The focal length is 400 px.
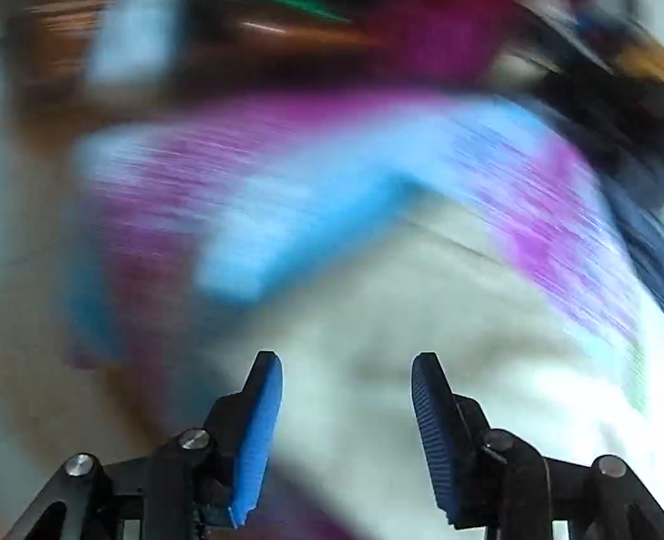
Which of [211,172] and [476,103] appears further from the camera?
[476,103]

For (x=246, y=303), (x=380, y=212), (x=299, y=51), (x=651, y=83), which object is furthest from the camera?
(x=651, y=83)

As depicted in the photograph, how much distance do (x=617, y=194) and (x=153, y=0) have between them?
41.62 inches

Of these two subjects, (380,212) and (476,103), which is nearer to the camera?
(380,212)

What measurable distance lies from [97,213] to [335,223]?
153 millimetres

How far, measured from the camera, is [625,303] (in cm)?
38.3

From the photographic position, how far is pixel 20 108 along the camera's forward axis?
0.767 metres

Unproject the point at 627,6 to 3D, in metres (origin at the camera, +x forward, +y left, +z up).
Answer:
(1.014, -1.241, 1.117)

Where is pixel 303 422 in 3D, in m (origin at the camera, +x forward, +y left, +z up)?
(0.168, 0.013, -0.069)

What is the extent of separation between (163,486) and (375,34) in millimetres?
887

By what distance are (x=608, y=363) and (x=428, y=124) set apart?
305mm

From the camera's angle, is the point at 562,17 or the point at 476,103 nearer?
the point at 476,103

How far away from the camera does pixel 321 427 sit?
16.8 centimetres

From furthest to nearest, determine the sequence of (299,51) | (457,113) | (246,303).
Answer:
(299,51), (457,113), (246,303)

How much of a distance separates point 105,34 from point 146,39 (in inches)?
4.89

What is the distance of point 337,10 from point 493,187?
1.999ft

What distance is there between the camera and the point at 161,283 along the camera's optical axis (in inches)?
7.70

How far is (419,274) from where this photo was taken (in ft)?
0.794

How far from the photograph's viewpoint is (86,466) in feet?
0.213

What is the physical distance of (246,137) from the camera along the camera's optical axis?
0.252m

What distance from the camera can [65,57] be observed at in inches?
29.79

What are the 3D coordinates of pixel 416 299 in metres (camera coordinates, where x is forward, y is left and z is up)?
(0.228, -0.049, -0.017)

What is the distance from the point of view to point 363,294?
0.709 feet
